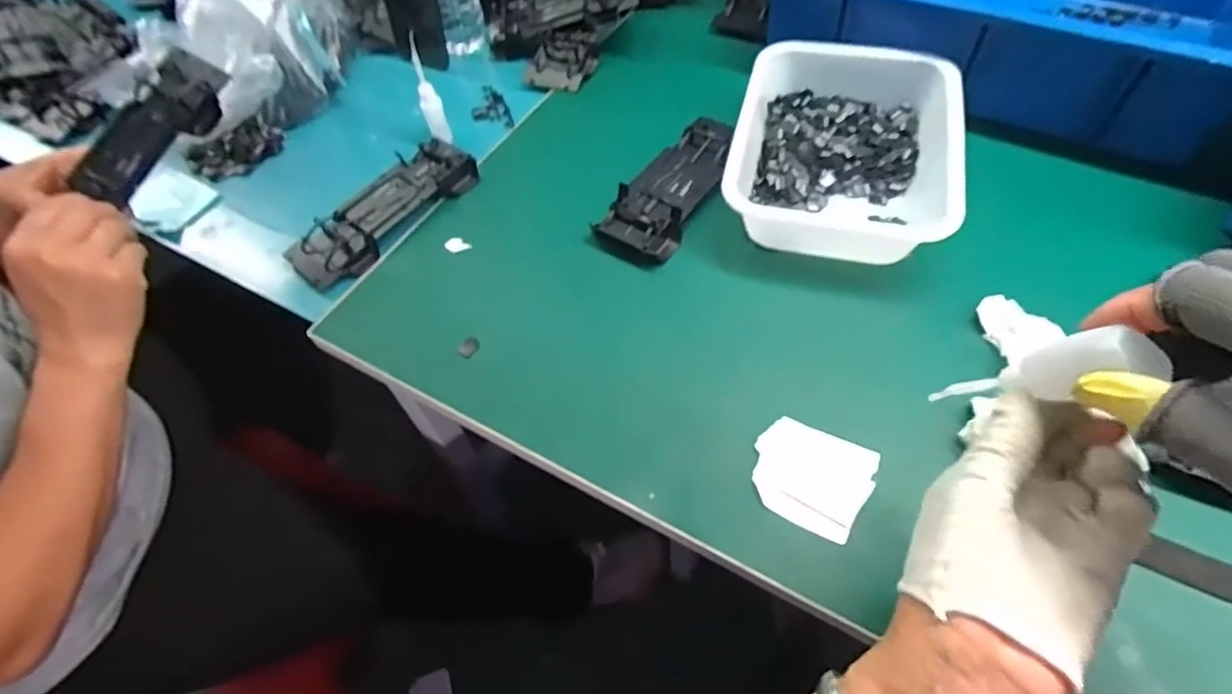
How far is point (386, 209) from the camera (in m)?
0.587
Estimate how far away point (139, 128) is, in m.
0.520
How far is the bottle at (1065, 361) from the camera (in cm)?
29.7
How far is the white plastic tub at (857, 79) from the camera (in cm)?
56.6
